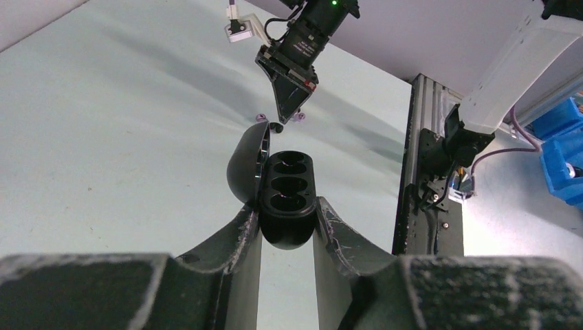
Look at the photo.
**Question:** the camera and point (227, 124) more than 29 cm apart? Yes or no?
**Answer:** yes

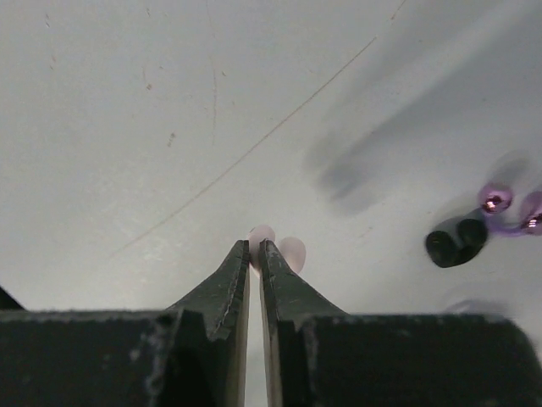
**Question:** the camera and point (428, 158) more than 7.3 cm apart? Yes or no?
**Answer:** yes

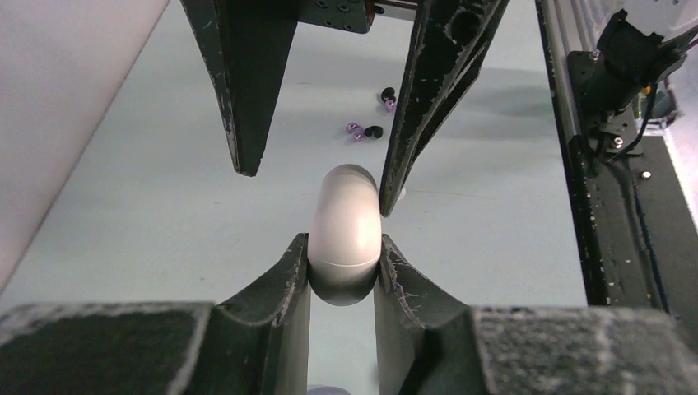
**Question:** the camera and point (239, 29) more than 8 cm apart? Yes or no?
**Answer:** yes

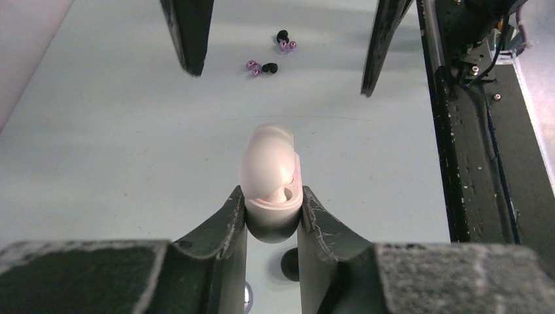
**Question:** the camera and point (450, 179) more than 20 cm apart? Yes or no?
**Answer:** yes

